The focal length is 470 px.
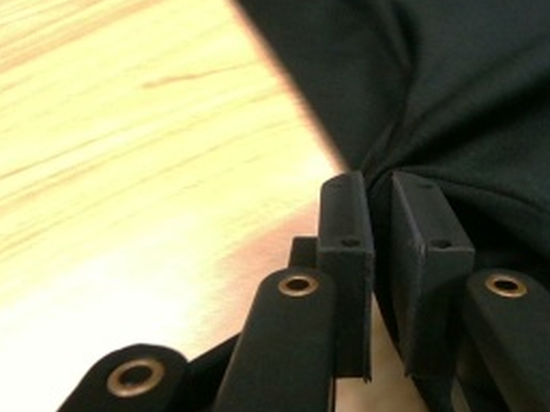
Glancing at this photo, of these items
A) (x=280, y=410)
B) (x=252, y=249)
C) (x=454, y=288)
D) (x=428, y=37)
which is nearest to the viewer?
(x=280, y=410)

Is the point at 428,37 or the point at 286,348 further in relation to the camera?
the point at 428,37

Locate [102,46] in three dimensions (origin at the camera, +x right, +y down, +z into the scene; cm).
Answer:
(-6.5, -6.1, 18.5)

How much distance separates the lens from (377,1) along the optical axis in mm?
181

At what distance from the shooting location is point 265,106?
0.541 feet

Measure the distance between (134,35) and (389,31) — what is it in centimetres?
9.9

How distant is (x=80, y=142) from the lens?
0.16 meters

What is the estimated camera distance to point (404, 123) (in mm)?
151

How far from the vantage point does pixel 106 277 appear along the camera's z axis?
141 mm

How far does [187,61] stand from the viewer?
178 millimetres

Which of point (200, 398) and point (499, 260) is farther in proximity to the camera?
point (499, 260)

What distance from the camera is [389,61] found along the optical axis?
0.17m

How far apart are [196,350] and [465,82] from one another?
0.409 feet

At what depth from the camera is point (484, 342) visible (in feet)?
0.21

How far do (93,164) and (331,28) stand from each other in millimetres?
101

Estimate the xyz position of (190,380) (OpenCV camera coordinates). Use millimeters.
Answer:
(-11, 23, 63)

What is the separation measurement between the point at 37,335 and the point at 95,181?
4.9 cm

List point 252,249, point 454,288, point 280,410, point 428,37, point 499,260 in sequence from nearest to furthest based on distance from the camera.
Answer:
point 280,410 → point 454,288 → point 499,260 → point 252,249 → point 428,37

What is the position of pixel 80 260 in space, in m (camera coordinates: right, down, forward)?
(-0.056, 0.016, 0.144)

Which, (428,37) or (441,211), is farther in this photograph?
(428,37)

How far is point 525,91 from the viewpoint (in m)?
0.15

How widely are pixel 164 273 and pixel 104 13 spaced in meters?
0.12

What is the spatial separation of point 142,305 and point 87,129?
68 mm
